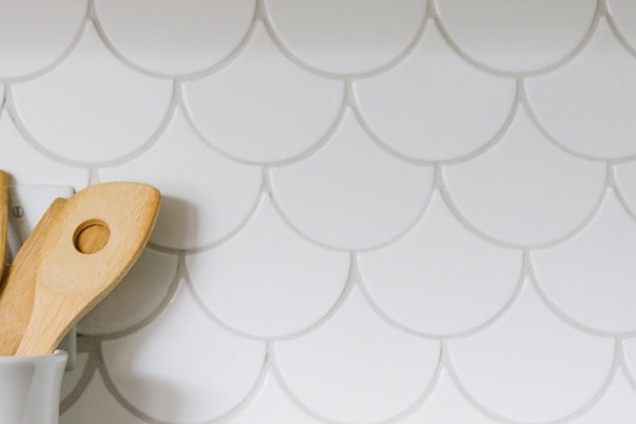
Q1. Roughly how far is the point at (x=518, y=56) from the wooden spoon with hole seen at (x=78, y=259) in the actual scene? Tell me briefly.
A1. Straight line: 32.1 centimeters.

Q2. Need depth of the wooden spoon with hole seen at (x=78, y=259) from the camera. Tell me briefly.
A2. About 92.3 centimeters.

Q3. How far is the point at (x=78, y=211) away from the point at (x=493, y=232)? Tell me briefly.
A3. Straight line: 27.4 centimeters.

Q4. How far is the point at (x=518, y=56) from where the picture was taken? Tell me briefly.
A4. The camera is 96.6 centimeters from the point at (x=518, y=56).

Q5. I want to know how far the point at (x=78, y=211) is from the camera. Tell me briefly.
A5. The depth is 93.6 centimeters.

Q6. What's the z-distance of the point at (x=566, y=115) from the camera? Tell me briefly.
A6. I'd estimate 96.7 centimeters.

